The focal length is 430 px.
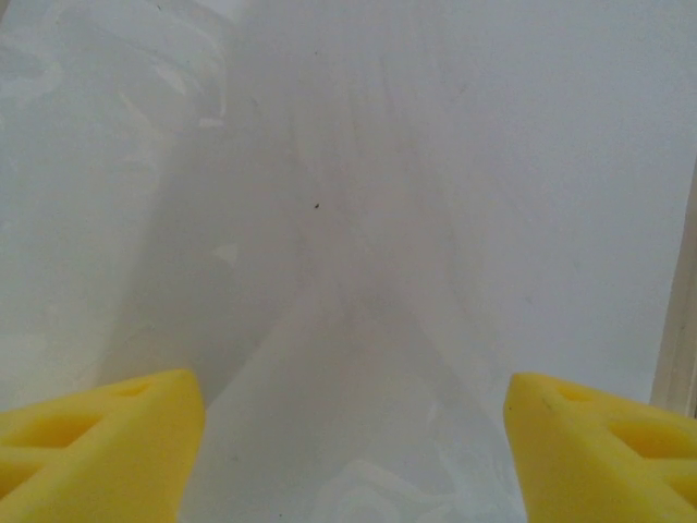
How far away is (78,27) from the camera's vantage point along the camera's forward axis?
8.1cm

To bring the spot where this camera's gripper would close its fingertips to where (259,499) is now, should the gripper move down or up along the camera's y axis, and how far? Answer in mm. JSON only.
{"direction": "down", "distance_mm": 24}

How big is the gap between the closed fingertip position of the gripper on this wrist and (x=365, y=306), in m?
0.022

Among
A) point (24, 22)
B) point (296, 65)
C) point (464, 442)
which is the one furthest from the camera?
point (464, 442)

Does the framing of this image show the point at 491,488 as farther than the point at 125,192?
Yes

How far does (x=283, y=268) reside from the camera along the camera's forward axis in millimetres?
98

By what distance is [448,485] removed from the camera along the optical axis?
119 mm

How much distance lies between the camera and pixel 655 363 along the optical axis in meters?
0.160

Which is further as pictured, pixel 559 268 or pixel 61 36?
pixel 559 268

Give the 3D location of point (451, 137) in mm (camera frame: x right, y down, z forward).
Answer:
(29, -34, 119)

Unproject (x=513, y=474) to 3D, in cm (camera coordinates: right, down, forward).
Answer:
(5.1, 6.6, 13.0)

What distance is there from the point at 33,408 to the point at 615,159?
0.588 ft

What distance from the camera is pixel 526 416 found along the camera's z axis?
0.083 meters

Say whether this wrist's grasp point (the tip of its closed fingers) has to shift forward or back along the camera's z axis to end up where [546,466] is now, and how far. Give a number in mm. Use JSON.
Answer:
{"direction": "back", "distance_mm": 20}

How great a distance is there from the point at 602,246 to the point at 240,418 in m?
0.131

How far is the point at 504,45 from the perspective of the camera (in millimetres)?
128

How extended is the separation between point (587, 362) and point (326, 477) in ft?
0.322

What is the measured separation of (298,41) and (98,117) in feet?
0.155

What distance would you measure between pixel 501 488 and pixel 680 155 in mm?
146

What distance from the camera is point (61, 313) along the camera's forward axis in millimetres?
80

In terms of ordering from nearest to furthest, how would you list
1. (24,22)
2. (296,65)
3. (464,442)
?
(24,22)
(296,65)
(464,442)

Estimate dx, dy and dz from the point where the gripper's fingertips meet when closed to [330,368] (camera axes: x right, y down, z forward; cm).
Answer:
(-0.5, -0.3, 0.8)

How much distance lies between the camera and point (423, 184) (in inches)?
4.53

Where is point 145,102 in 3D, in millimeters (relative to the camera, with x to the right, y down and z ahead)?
(-41, -32, 86)

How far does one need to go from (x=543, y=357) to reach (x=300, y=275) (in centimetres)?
8.6

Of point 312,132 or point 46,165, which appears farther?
point 312,132

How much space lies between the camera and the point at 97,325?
0.082 meters
